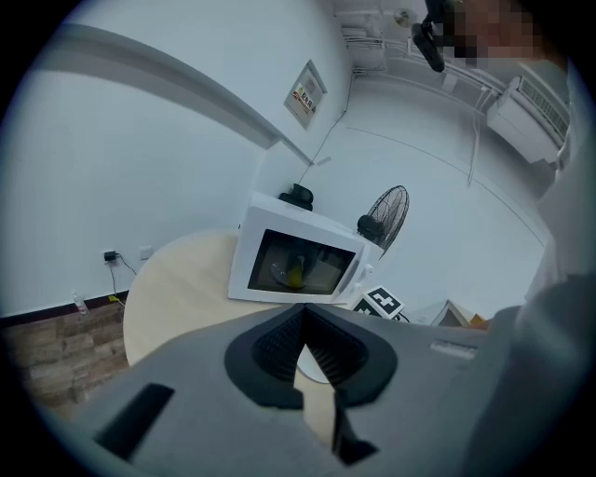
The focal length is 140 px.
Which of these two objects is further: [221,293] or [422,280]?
[422,280]

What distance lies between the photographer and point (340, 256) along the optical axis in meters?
0.383

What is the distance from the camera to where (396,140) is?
128.2 cm

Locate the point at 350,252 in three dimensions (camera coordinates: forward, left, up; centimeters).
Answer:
(38.7, -13.9, -4.6)

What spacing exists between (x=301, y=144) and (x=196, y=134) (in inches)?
38.04

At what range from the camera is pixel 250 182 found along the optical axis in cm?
121.0

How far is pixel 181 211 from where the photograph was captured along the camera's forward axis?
79.5 centimetres

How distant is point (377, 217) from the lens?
1.019m

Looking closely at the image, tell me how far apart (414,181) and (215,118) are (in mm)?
1910

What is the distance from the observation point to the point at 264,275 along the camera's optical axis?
329mm

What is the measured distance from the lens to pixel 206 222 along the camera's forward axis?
1.011m

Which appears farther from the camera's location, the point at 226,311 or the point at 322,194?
the point at 322,194

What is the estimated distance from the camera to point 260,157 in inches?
45.39

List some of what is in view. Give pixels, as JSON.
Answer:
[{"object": "notice", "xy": [304, 94]}]

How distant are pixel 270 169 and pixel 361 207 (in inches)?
42.10

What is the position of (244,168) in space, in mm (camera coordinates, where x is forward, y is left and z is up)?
(1078, 486, 575)

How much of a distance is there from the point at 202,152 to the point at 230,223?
0.657 meters

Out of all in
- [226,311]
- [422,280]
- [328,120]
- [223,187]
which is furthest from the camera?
[328,120]
